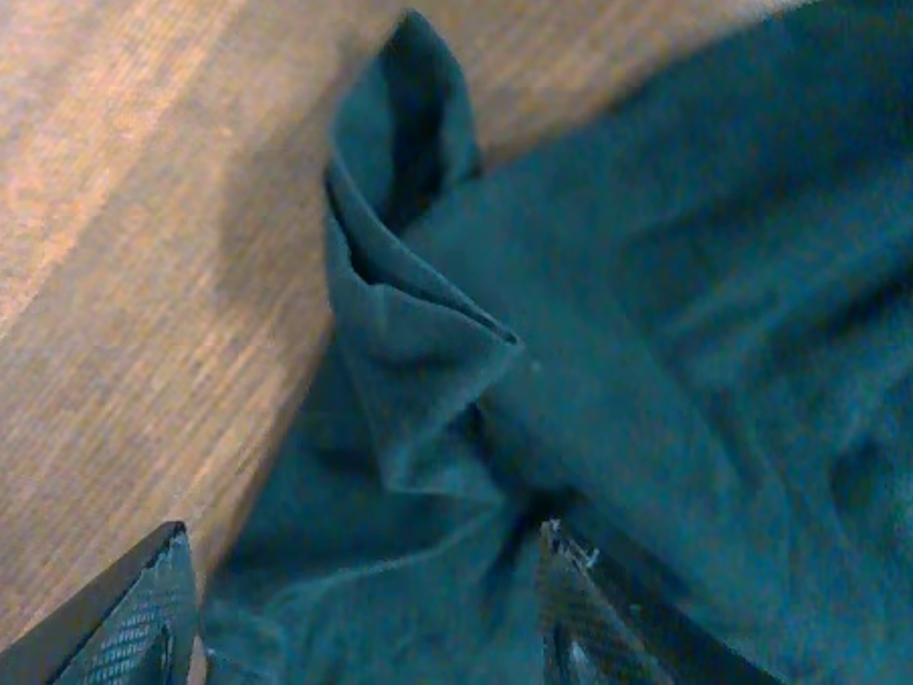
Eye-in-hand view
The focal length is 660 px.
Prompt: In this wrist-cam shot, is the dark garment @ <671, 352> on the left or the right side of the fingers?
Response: right

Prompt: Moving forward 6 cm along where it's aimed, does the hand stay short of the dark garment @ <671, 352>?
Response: Yes.

